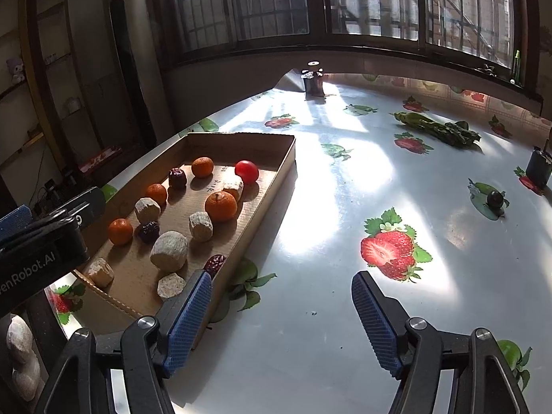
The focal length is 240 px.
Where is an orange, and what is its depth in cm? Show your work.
Pixel: (221, 206)
Edges: (212, 193), (229, 219)
Span in pixels = √((229 - 212)² + (219 - 193)²) = 31 px
Real span ≈ 3.4 cm
Distance from the camera = focal length × real span / span in pixels = 240 × 3.4 / 31 = 26.3 cm
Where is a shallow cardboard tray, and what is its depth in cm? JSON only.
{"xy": [133, 290], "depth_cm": 20.3}
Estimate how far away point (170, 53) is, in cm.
164.1
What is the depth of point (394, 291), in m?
0.184
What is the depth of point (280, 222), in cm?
26.2
